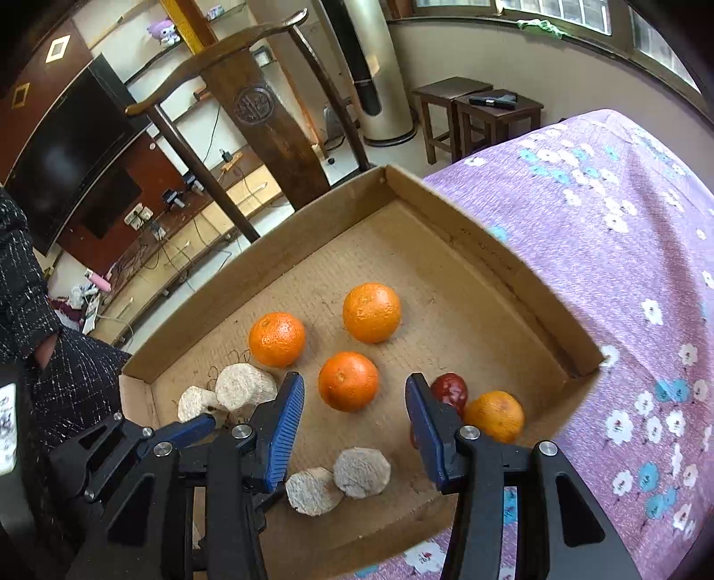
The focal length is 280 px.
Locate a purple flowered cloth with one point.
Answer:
(625, 268)

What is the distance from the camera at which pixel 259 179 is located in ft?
4.493

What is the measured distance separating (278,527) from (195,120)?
1986 millimetres

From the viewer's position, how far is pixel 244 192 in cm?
136.6

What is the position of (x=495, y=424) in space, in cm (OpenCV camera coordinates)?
(6.8, 5.6, 11.0)

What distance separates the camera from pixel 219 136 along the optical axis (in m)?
1.406

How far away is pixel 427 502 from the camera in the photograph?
0.125 metres

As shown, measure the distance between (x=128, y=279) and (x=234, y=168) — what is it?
0.959 m

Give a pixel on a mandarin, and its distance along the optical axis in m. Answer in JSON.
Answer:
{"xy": [348, 380], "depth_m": 0.140}

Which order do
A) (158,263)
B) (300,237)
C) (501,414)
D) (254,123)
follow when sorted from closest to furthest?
1. (501,414)
2. (300,237)
3. (254,123)
4. (158,263)

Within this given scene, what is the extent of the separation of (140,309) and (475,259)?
6.544 feet

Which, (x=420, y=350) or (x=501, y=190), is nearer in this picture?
(x=420, y=350)

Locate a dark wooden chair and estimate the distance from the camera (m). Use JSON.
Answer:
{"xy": [263, 116], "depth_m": 0.479}

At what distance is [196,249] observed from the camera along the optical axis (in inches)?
55.87

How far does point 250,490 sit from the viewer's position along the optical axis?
0.196 ft

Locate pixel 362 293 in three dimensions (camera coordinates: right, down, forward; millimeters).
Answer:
(5, -8, 155)

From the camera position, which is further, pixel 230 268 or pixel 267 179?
pixel 267 179

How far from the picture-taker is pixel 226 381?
15.3 cm

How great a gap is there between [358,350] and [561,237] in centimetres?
18.9

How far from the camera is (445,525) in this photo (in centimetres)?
9.0
